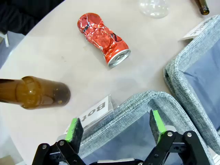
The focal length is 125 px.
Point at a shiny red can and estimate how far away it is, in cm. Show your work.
Pixel: (103, 38)
Endpoints: (93, 45), (111, 30)
Apparent span = sqrt((111 - 93)^2 + (45 - 30)^2) = 23 px
Real span: about 4.4 cm
Distance from the camera = focal length * real span / apparent span = 125 * 4.4 / 23 = 23.9 cm
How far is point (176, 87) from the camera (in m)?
0.172
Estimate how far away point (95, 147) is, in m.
0.238
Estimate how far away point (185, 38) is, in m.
0.221
